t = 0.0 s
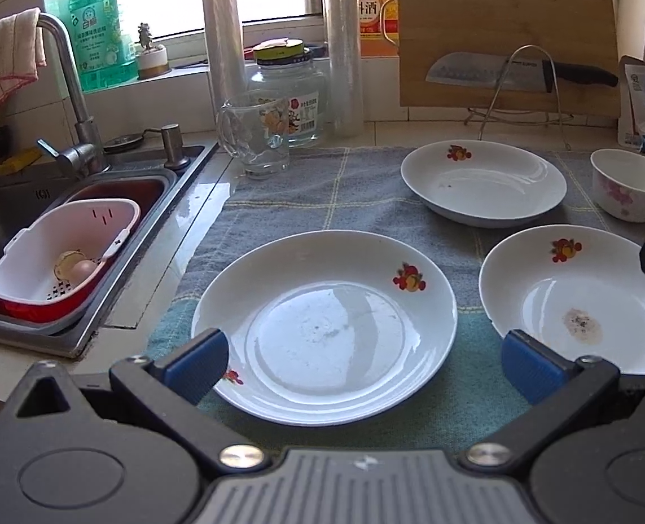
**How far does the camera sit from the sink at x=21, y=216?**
About 28.4 inches

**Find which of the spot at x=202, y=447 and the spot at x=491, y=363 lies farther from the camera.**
The spot at x=491, y=363

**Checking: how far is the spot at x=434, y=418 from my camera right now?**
About 9.4 inches

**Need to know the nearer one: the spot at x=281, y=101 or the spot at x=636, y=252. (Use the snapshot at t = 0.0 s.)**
The spot at x=636, y=252

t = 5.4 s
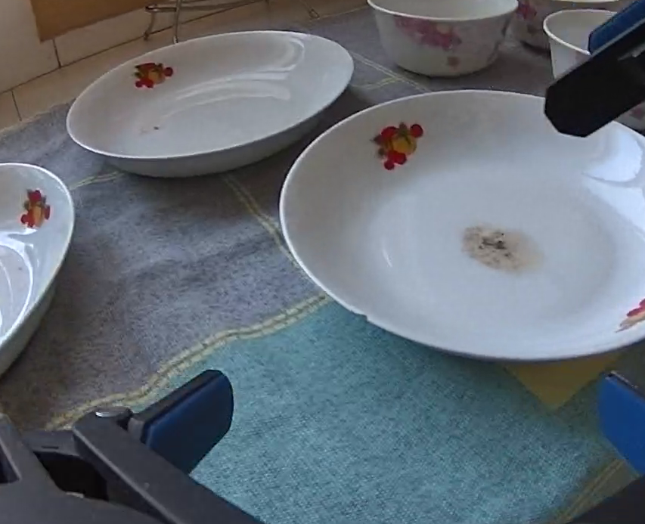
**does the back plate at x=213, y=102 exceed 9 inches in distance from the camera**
Yes

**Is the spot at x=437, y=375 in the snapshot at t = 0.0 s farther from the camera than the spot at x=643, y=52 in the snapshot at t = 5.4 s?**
Yes

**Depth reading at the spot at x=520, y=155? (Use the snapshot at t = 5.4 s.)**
About 10.9 inches

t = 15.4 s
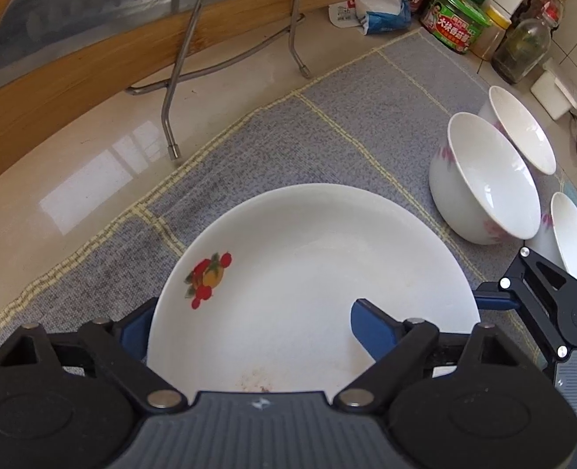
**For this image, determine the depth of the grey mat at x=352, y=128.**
About 9.7 inches

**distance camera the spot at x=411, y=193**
About 9.4 inches

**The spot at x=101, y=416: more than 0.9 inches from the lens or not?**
Yes

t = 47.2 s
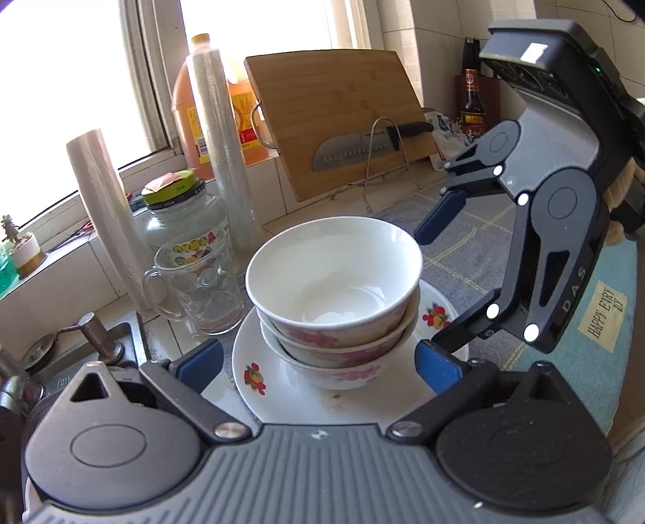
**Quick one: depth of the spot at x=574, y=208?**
About 3.8 inches

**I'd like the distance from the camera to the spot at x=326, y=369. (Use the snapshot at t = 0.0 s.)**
About 11.0 inches

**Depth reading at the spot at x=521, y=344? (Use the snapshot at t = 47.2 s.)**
About 9.1 inches

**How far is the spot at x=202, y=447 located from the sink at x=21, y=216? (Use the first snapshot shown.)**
About 35.8 inches

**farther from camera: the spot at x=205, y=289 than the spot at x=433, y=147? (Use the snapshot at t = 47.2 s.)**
No

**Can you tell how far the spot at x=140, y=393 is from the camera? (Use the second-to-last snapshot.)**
About 2.4 inches

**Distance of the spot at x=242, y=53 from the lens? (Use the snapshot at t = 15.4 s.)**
About 9.7 inches

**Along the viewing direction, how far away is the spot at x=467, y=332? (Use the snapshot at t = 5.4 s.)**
About 7.8 inches

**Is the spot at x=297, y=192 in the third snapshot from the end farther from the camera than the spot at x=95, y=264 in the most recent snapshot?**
No

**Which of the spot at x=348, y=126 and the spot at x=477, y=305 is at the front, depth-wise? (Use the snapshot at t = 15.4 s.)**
The spot at x=477, y=305

